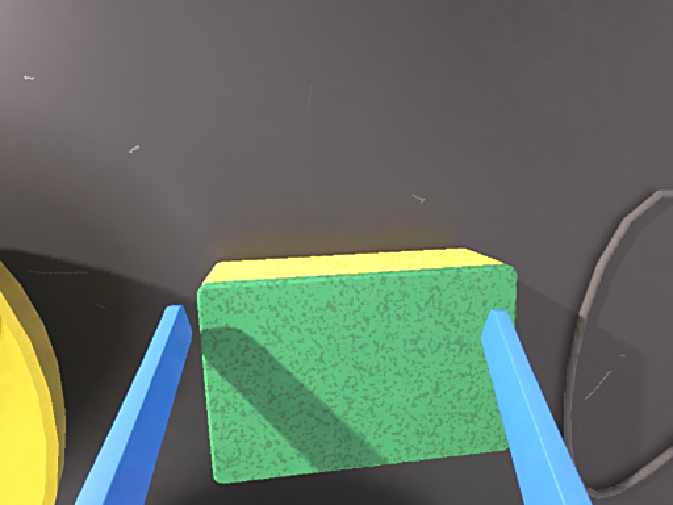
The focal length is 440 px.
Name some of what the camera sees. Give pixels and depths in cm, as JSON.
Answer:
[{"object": "sponge", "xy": [350, 360], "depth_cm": 14.2}]

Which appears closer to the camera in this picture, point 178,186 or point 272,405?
point 272,405

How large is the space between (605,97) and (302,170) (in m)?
0.13

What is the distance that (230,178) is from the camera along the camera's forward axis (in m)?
0.17

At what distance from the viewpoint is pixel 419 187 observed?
176 mm

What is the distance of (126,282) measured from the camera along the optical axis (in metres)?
0.17

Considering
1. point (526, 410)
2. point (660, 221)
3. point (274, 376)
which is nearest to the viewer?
point (526, 410)

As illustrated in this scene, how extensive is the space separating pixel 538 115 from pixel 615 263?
74 mm

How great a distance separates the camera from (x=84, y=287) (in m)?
0.17

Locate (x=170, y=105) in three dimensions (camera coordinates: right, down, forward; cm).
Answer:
(-6.0, -5.3, 15.9)

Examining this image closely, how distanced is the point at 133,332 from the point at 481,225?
145 millimetres

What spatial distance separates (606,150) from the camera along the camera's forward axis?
7.22 inches

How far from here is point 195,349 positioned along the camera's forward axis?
174mm

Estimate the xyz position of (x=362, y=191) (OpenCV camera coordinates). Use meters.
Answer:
(0.010, -0.024, 0.173)

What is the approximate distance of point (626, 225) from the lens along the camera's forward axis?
0.19m

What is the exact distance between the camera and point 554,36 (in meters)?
0.17

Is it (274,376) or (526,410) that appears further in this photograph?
(274,376)

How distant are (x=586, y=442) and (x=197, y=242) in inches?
7.74
